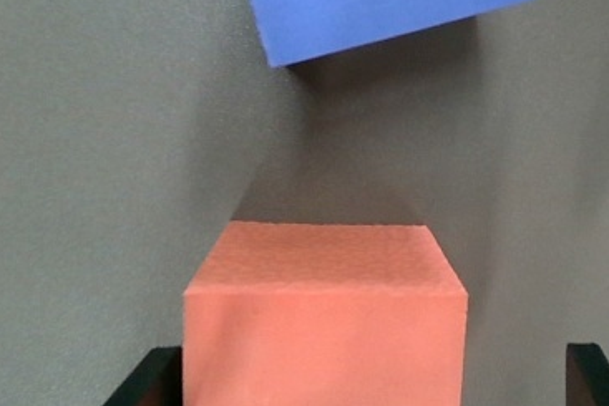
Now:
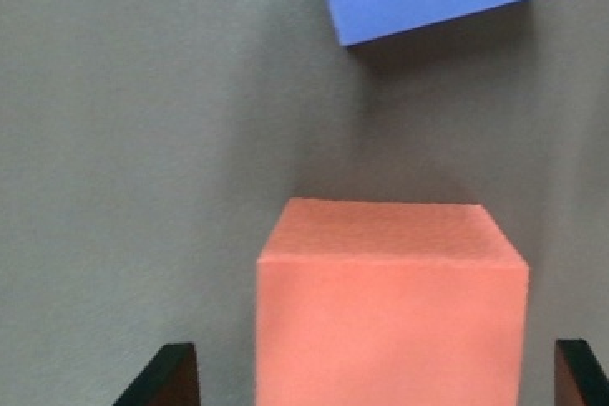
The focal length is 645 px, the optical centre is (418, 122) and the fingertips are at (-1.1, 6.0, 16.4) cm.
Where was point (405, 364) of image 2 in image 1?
[342, 395]
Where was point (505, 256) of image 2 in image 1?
[444, 281]
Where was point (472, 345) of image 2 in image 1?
[411, 373]
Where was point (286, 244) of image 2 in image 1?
[217, 273]
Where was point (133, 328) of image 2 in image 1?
[63, 362]
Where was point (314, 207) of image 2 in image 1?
[253, 232]
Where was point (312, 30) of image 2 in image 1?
[251, 48]
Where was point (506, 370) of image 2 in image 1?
[447, 398]
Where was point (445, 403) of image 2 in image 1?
out of view
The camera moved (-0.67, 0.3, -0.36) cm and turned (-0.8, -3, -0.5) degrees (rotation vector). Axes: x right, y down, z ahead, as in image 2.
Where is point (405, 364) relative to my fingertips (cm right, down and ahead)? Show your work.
Same point in image 1: (342, 395)
Lens distortion: small
With the camera's turn undone = (342, 395) rotated by (0.8, 3, 0.5) degrees = (374, 383)
Shift in x = 374 - 405 = -31 px
Pixels from centre = 374 - 418 = -44 px
Depth = (focal length * move right - pixels from centre * move ahead) / shift = (645 * (-0.67) - (-44) * (-0.36)) / (-31) = (-432.15 - 15.84) / (-31) = -447.99 / (-31) = 14.5 cm
Right of the camera = (x - centre x) * depth / focal length = (405 - 418) * 14.5 / 645 = -0.3 cm
Down from the camera = (y - centre y) * depth / focal length = (364 - 122) * 14.5 / 645 = 5.4 cm
From the fingertips = (right, down, depth) - fingertips = (-0.3, 5.4, 14.5) - (-1.1, 6.0, 16.4) = (0.8, -0.6, -1.9) cm
Would closing now pinch that exact spot? yes
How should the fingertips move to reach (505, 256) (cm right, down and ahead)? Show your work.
Same point in image 1: (444, 281)
Lens distortion: small
With the camera's turn undone = (444, 281) rotated by (0.8, 3, 0.5) degrees = (476, 272)
Shift in x = 476 - 505 = -29 px
Pixels from centre = 476 - 418 = 58 px
Depth = (focal length * move right - pixels from centre * move ahead) / shift = (645 * (-0.67) - 58 * (-0.36)) / (-29) = (-432.15 - (-20.88)) / (-29) = -411.27 / (-29) = 14.2 cm
Right of the camera = (x - centre x) * depth / focal length = (505 - 418) * 14.2 / 645 = 1.9 cm
Down from the camera = (y - centre y) * depth / focal length = (256 - 122) * 14.2 / 645 = 3.0 cm
From the fingertips = (right, down, depth) - fingertips = (1.9, 3.0, 14.2) - (-1.1, 6.0, 16.4) = (3.0, -3.0, -2.2) cm
Would closing now pinch that exact spot? no
